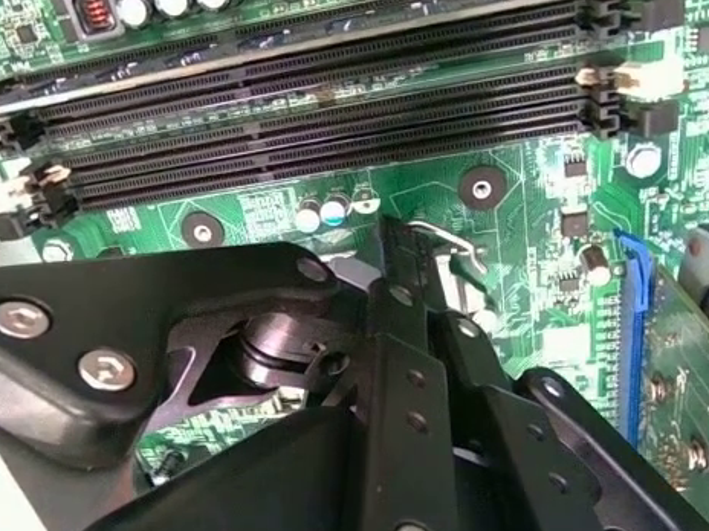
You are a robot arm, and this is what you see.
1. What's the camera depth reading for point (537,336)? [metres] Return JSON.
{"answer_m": 0.175}
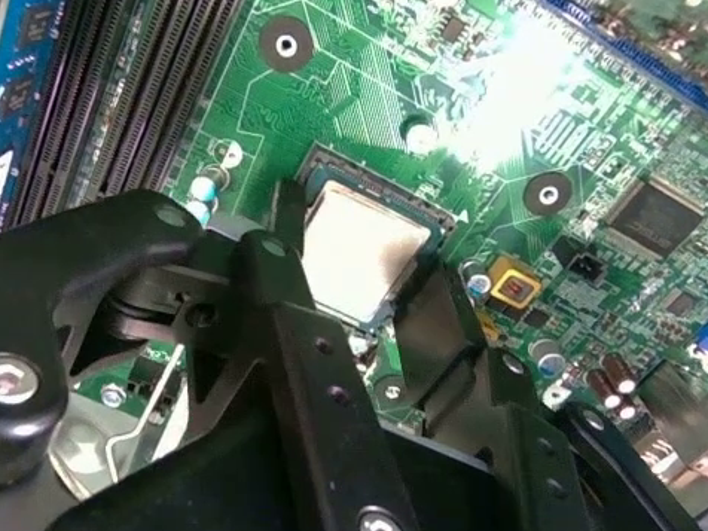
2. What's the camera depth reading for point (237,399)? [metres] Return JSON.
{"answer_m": 0.093}
